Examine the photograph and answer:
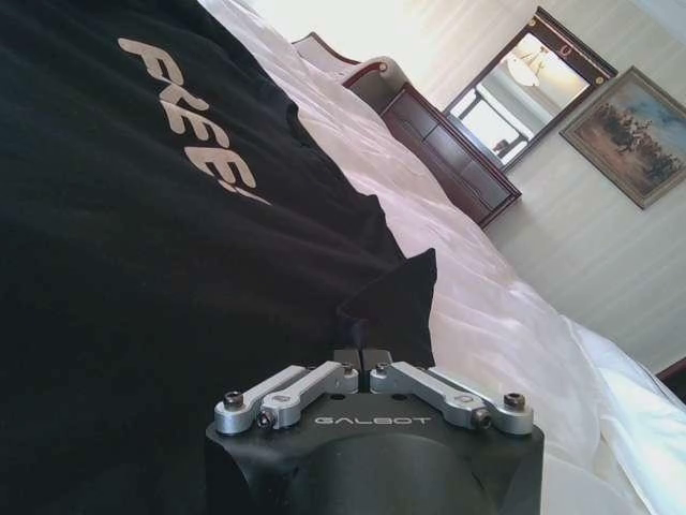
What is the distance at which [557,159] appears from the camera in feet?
10.21

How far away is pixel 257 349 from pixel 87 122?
14.6cm

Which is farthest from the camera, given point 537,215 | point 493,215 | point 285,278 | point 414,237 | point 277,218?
point 537,215

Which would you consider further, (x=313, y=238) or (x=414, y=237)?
(x=414, y=237)

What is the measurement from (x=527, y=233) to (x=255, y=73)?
10.405 feet

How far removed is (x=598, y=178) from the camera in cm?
301.8

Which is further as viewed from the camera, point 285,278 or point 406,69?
point 406,69

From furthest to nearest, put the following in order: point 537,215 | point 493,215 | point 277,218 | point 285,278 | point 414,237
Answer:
1. point 537,215
2. point 493,215
3. point 414,237
4. point 277,218
5. point 285,278

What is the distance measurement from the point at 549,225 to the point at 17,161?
11.405 feet

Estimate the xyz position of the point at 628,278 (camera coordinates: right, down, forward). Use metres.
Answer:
(2.091, 0.127, 2.991)

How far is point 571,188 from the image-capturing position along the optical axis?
121.72 inches

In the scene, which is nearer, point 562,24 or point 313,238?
point 313,238

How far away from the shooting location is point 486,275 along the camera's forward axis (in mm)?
765

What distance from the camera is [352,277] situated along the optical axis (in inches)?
12.17

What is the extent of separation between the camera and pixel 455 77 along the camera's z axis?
3.35 metres

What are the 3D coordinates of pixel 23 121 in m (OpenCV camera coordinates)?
(-0.137, -0.061, 0.182)

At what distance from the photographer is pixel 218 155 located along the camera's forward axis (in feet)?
1.01

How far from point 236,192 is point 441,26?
371.0cm

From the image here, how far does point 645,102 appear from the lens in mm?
2863

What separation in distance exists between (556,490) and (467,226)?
83.6 centimetres

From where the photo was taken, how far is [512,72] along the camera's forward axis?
10.343 feet

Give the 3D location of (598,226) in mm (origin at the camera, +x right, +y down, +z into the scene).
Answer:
(1904, -248, 3041)

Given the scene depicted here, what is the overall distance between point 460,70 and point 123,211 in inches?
143.57
